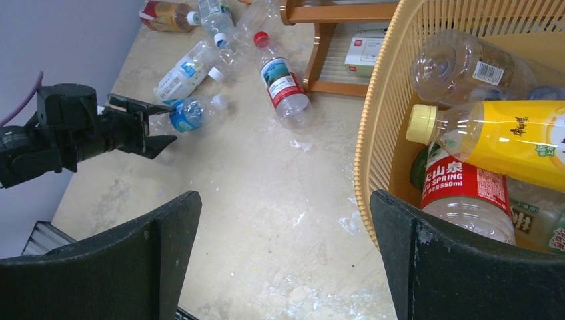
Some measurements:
Q: What left-right shift would put the TCP in line with the yellow bottle seen at column 503, row 136?
1) right 14.9 cm 2) left 14.9 cm
A: 1)
Q: gripper pushed 3.3 cm where it points... still short of the yellow bottle seen at column 503, row 136?
1) Yes 2) No
A: 1)
